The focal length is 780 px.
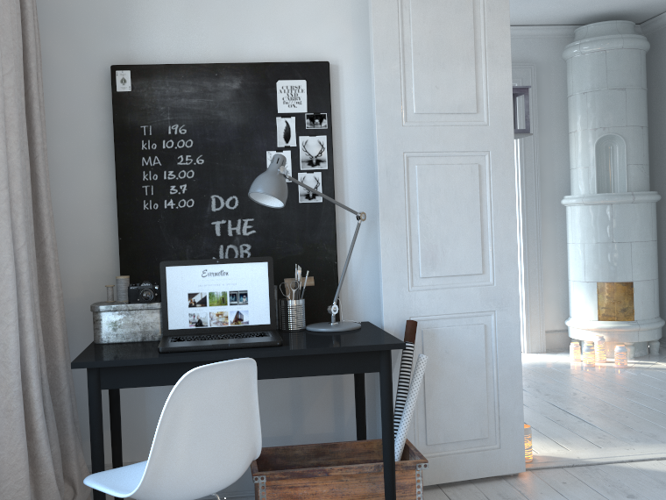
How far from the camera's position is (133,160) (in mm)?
3307

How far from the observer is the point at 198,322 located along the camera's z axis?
3045mm

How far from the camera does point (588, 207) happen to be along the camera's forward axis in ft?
21.1

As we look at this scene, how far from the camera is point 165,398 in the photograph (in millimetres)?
3410

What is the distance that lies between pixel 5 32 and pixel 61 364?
4.14 feet

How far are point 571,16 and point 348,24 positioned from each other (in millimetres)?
3638

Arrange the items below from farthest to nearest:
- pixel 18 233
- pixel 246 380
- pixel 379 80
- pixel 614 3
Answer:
pixel 614 3
pixel 379 80
pixel 18 233
pixel 246 380

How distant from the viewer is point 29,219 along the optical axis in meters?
2.83

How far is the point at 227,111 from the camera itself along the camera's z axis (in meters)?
3.36

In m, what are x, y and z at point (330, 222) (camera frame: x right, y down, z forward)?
(-0.01, -0.12, 3.45)

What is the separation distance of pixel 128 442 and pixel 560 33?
521cm

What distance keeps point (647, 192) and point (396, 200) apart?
12.2ft

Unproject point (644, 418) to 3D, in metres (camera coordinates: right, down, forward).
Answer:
(1.78, 0.97, 4.55)

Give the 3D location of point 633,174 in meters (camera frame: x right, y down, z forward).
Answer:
(2.41, -0.61, 6.37)

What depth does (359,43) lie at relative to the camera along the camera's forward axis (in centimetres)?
351

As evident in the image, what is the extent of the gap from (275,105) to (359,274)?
0.84 m

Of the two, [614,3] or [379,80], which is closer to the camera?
[379,80]

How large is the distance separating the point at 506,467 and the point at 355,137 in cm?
165

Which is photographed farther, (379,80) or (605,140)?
(605,140)

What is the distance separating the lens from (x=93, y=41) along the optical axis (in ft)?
10.9

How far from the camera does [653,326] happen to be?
6.35 m

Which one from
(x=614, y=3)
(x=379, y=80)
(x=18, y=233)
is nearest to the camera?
(x=18, y=233)

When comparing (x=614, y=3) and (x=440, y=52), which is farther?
(x=614, y=3)
